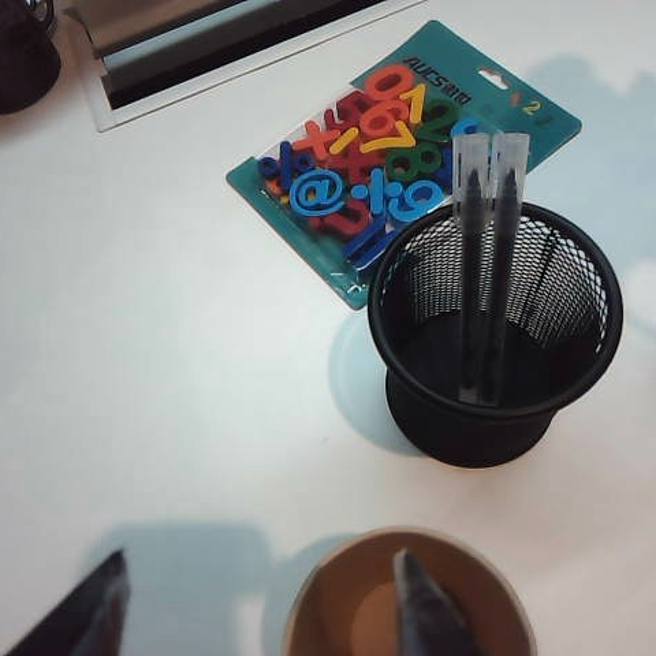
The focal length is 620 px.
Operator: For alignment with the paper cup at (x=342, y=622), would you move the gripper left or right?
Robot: Right, as far as I can tell.
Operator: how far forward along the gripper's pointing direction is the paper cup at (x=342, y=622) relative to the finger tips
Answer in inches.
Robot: About 3.9in along the axis.
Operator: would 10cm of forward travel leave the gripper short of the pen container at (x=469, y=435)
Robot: Yep
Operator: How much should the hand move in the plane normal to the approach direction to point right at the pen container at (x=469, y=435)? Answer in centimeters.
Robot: Move 7.3cm right and 9.3cm down.
